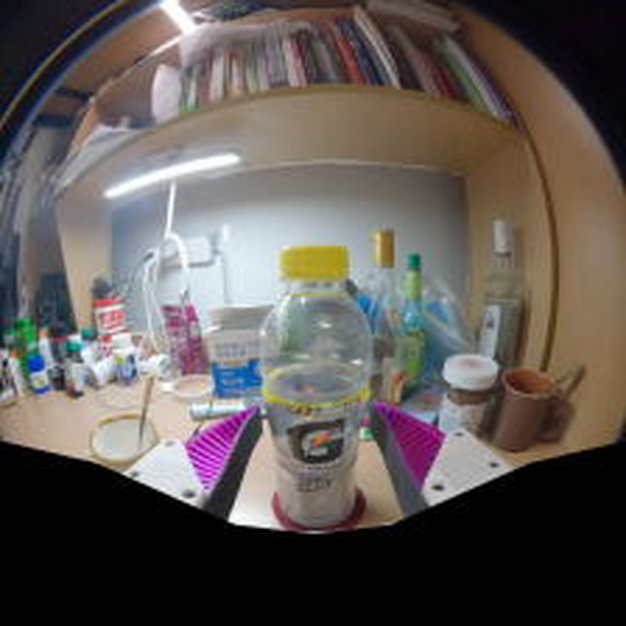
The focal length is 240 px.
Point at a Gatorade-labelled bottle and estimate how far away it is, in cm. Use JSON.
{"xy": [317, 345], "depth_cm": 12.9}
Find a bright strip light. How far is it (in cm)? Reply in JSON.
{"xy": [222, 160], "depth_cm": 32.0}
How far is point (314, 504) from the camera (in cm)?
15.0
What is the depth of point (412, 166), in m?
0.44
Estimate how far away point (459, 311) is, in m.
0.36
